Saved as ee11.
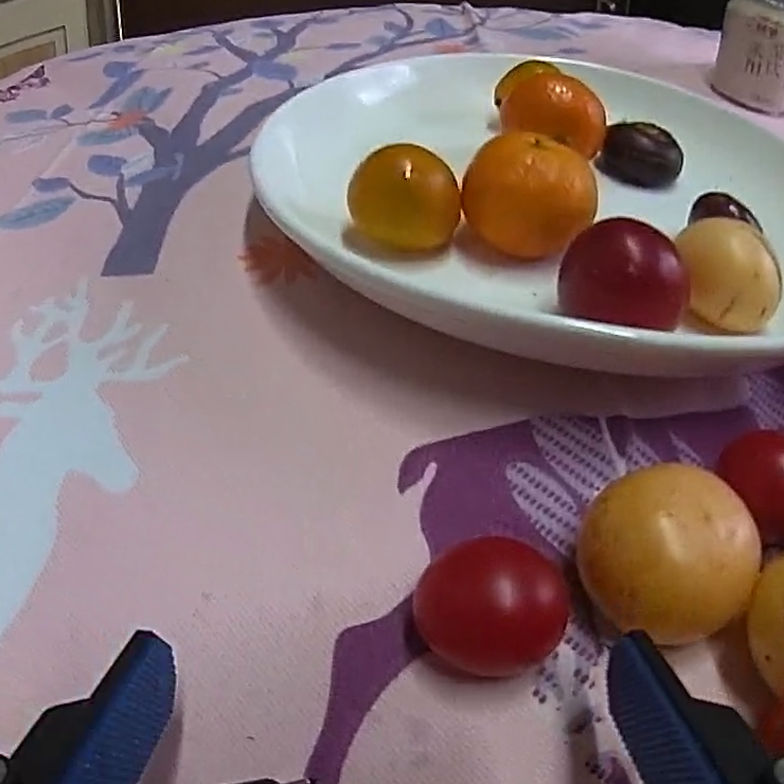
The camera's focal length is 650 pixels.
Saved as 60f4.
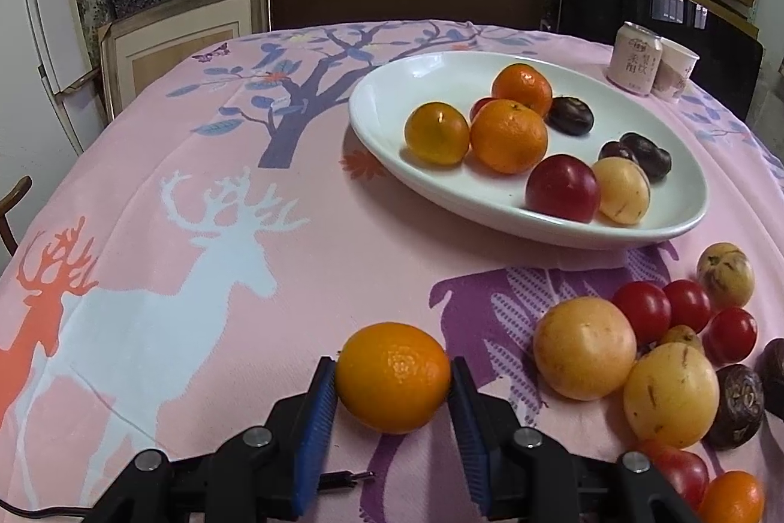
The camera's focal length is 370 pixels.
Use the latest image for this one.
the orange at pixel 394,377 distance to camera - 102 mm
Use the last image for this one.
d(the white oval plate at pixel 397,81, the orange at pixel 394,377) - 242 mm
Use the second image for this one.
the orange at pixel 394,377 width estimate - 35 mm
